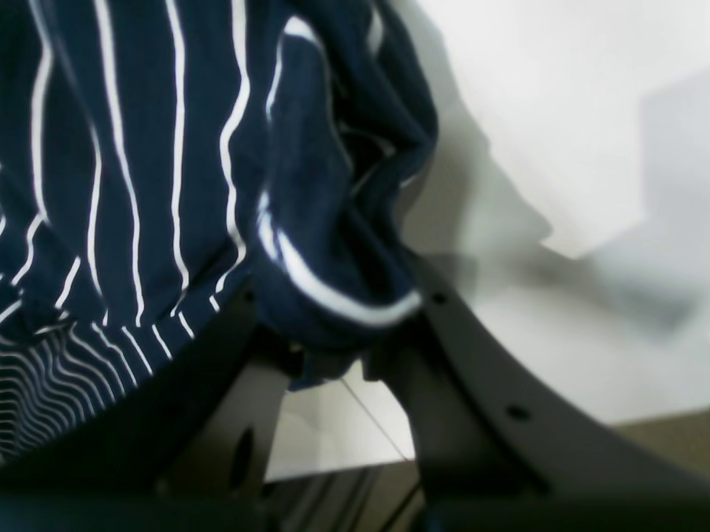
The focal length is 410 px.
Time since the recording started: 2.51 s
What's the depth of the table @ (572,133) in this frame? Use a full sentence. The camera is separated from the table @ (572,133) by 103 mm.
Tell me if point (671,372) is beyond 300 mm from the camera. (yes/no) No
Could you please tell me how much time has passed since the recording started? 2.51 seconds have passed since the recording started.
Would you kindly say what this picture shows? It shows a robot or hand-held gripper at a folded piece of navy, white-striped cloth on a pale surface.
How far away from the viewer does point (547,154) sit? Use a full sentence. The camera sees point (547,154) at a depth of 108 mm.
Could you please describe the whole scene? A dark gripper is at the bottom of the view, up against a bunched piece of navy fabric with white stripes. The fabric lies on a pale, smooth surface that has soft shadows on it. A blurry brownish area is visible beyond the surface's edge at the bottom right.
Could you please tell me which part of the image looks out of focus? The dark gripper in the foreground.
